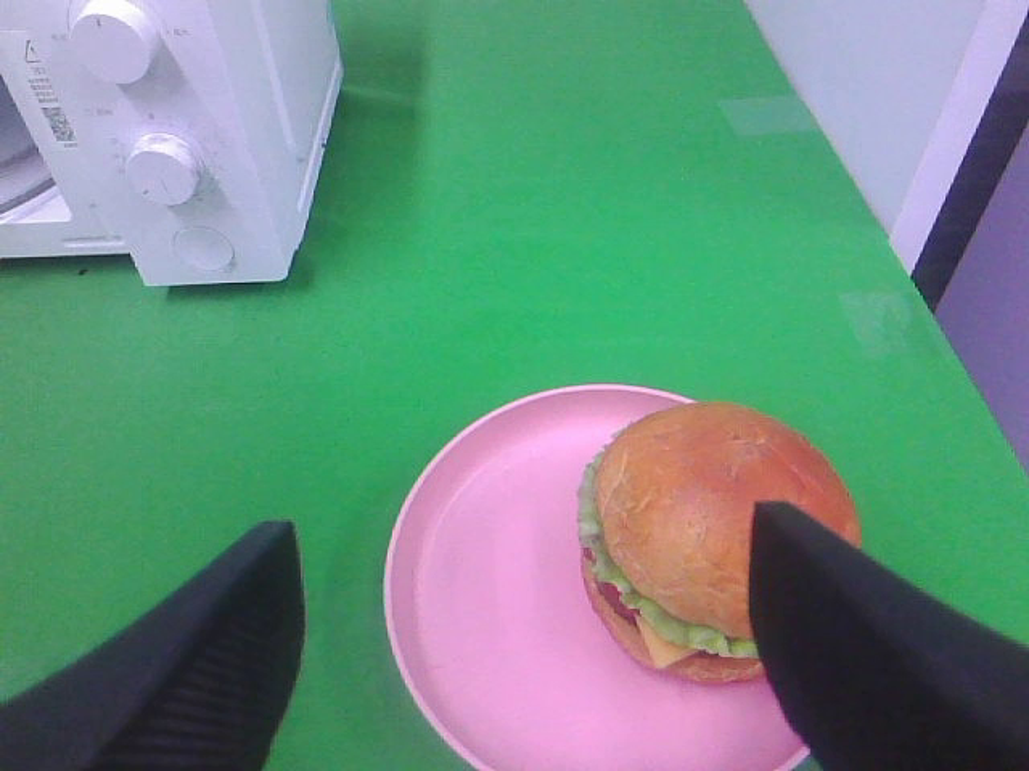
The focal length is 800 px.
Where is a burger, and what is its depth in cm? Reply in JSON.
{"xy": [700, 530], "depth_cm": 30.5}
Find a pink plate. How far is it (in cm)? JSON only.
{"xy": [483, 595], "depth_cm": 38.8}
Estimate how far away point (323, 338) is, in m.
0.509
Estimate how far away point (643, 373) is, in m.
0.485
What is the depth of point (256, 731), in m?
0.100
